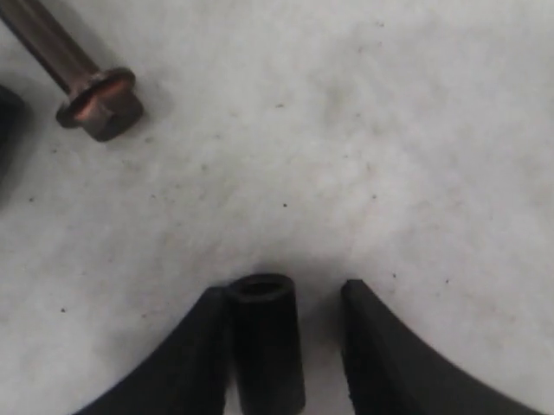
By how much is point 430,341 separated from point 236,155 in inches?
3.03

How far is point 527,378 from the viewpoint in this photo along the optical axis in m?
0.126

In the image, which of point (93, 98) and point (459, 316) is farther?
point (459, 316)

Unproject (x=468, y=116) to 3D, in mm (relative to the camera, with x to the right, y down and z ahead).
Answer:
(50, -19, 113)

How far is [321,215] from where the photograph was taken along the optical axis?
0.116 m

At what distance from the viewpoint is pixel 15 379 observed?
0.121 m

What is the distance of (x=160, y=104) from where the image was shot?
0.363 ft

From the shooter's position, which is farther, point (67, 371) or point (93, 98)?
point (67, 371)

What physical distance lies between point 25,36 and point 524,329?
0.492 feet

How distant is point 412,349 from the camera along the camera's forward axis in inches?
3.23

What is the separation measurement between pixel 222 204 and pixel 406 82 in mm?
58

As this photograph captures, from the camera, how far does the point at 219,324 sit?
102mm

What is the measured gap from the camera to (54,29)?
97 millimetres

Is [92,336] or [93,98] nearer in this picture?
[93,98]

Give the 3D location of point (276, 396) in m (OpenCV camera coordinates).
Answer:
(-0.001, 0.051, 0.105)

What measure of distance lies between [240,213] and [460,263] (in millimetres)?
63

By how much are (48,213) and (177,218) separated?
34mm

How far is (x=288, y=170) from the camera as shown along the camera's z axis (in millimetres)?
114

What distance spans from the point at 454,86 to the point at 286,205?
0.178 feet

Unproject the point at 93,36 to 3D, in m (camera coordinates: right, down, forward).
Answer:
(-0.047, -0.038, 0.108)

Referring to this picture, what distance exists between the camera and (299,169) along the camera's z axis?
0.375 ft
